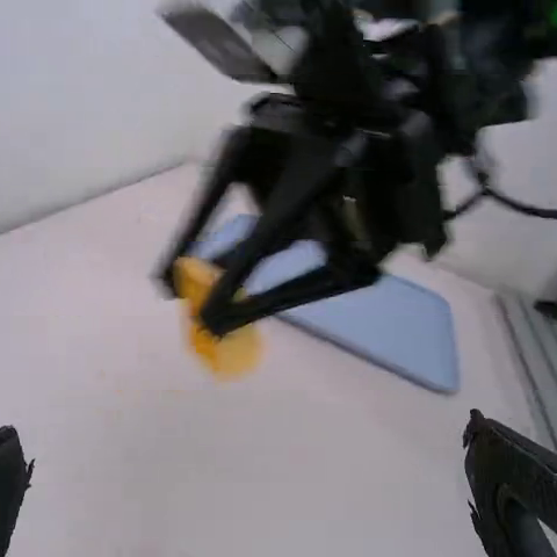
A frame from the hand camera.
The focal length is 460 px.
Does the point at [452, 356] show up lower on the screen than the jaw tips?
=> No.
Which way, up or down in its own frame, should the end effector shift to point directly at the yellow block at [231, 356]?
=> You'd move down.
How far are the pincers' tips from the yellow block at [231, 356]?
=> Around 109 millimeters, I'd say.
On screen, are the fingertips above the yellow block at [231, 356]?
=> No.
